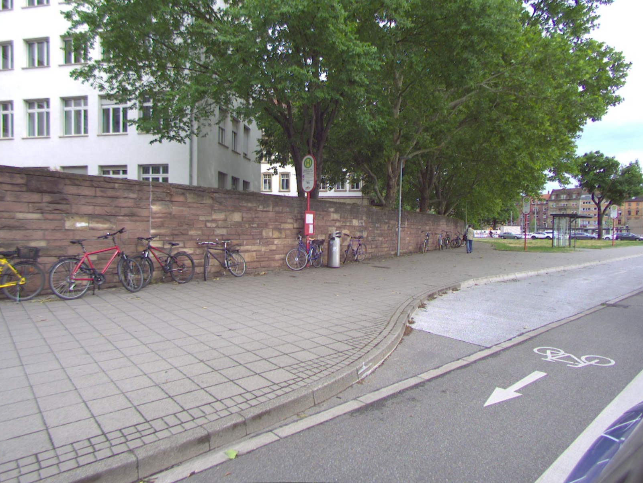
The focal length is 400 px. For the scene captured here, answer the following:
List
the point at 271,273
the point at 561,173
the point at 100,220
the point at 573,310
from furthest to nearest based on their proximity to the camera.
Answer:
the point at 561,173 → the point at 271,273 → the point at 573,310 → the point at 100,220

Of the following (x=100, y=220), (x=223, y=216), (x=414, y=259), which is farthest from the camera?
(x=414, y=259)

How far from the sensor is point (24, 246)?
675 centimetres

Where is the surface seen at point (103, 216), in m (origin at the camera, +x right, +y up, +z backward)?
(-4.47, 0.50, -7.89)

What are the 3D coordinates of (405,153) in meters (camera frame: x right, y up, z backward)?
(4.33, 4.40, -21.12)

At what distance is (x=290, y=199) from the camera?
12.7 metres

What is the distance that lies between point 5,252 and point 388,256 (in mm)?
14262

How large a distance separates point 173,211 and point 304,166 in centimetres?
509

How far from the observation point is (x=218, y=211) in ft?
33.8

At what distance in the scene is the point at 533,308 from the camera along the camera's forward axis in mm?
8642

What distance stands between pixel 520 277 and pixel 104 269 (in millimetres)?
12623

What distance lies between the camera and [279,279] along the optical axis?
1013 centimetres

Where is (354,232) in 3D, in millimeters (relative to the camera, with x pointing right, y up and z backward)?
(1277, 331, -15948)

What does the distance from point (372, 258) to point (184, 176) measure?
384 inches

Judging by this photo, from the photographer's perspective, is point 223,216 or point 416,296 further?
point 223,216

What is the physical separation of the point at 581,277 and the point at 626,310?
21.0 feet

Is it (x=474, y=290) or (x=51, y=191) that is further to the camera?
(x=474, y=290)

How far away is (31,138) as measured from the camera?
20179 mm

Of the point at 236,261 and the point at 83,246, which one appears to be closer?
the point at 83,246

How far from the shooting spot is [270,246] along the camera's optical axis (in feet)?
39.3

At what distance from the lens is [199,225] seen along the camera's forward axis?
984 centimetres

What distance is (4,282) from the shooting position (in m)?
6.25

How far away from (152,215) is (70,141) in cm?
1511
